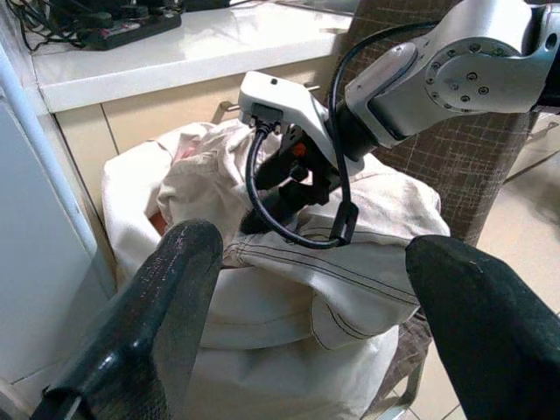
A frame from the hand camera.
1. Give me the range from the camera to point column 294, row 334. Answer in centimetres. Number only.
29.3
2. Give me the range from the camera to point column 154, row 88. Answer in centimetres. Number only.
50.8
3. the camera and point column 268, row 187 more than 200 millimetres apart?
Yes
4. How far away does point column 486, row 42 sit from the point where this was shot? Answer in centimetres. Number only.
19.3
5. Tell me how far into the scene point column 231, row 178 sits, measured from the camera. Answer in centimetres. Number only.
37.4
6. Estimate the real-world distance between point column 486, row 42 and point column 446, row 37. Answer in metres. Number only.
0.024
